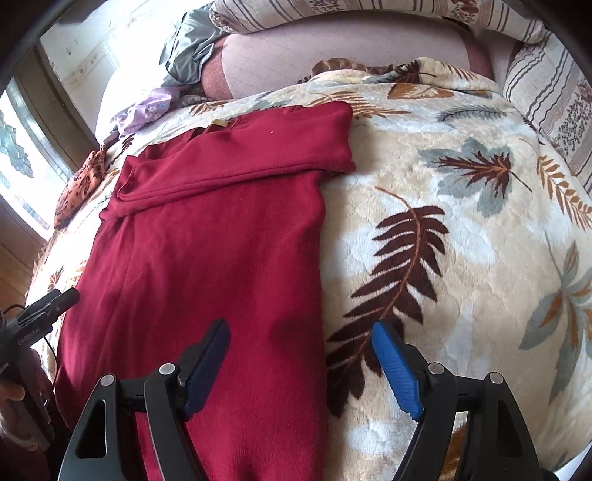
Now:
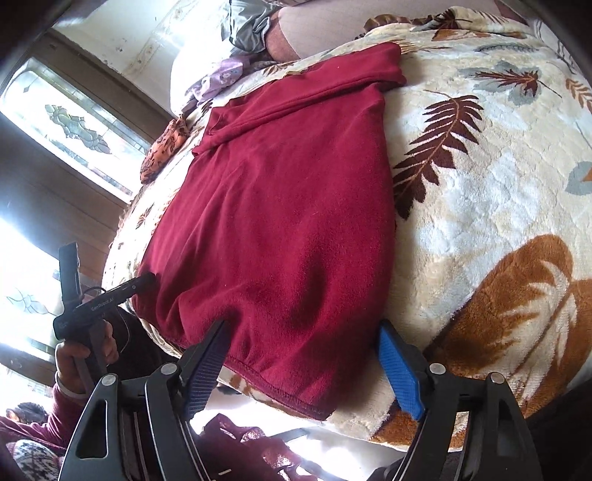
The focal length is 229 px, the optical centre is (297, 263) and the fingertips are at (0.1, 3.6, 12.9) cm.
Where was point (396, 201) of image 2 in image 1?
[329, 393]
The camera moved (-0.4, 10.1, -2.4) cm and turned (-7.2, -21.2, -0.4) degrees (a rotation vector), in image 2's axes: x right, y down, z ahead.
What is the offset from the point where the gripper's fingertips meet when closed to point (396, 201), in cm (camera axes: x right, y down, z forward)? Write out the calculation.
Match in image 1: (329, 393)
Lens distortion: too large to triangulate
Depth by eye ≈ 13.3 cm
Right of the camera ≈ 6.4 cm
Down from the camera ≈ -4.0 cm
Offset = (right, down, depth) − fingertips = (6.4, -4.0, 13.3) − (0.1, 3.6, 12.9) = (6.3, -7.6, 0.4) cm
Would closing now pinch that exact spot? no
